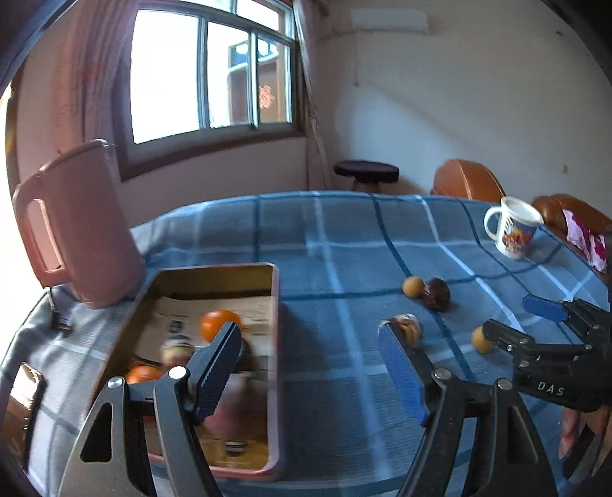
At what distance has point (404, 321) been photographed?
0.635 feet

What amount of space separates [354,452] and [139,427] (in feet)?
0.458

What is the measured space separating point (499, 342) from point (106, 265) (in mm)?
453

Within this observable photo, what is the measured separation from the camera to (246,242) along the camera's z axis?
35.8 centimetres

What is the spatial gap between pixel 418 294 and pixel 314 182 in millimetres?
2386

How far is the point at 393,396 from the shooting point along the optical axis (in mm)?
163

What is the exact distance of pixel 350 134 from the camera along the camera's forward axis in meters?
2.281

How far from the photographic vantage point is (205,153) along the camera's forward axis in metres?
1.182

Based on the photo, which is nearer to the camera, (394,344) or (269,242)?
(394,344)

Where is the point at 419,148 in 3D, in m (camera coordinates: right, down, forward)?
(1.175, -1.210, 2.062)

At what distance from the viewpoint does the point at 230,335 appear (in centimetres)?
10.6

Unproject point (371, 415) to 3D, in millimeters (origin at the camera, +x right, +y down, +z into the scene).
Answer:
(49, 118, 151)

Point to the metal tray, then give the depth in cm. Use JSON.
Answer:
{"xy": [276, 344], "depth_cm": 16.4}

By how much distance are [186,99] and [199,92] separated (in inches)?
3.90

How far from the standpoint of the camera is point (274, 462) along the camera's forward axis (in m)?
0.090

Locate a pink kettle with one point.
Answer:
(77,226)

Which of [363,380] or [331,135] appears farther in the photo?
[331,135]

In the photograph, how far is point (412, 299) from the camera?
0.865 feet

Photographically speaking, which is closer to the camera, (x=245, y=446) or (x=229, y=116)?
(x=245, y=446)
